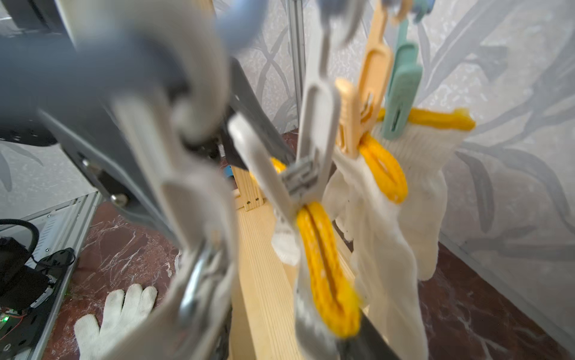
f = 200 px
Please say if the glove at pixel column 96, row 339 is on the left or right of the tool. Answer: left
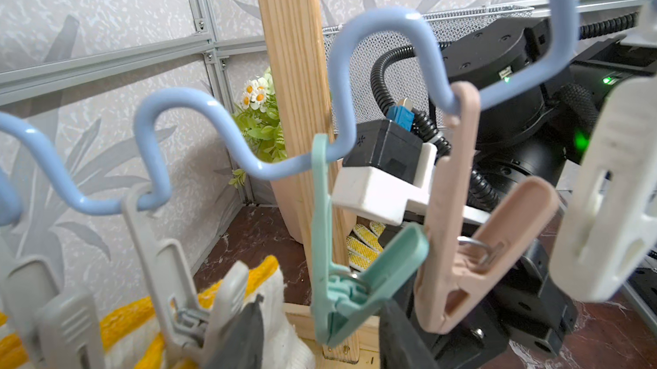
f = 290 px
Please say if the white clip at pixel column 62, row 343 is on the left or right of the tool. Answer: left
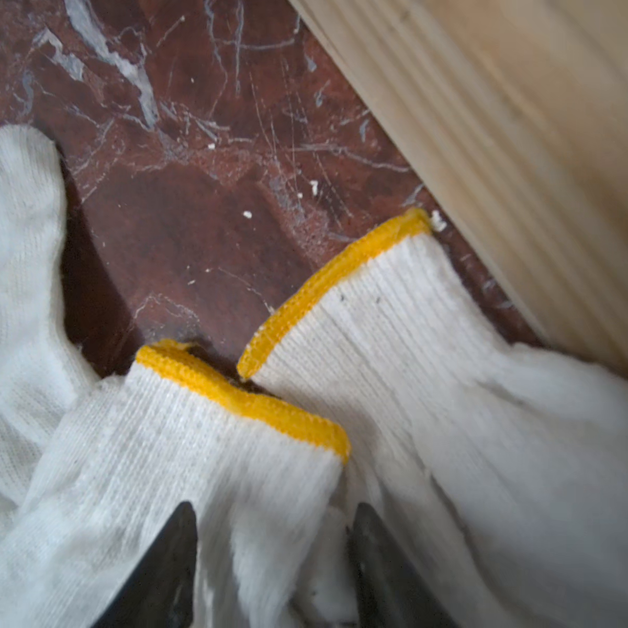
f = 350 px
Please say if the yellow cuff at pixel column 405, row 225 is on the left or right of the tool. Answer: right
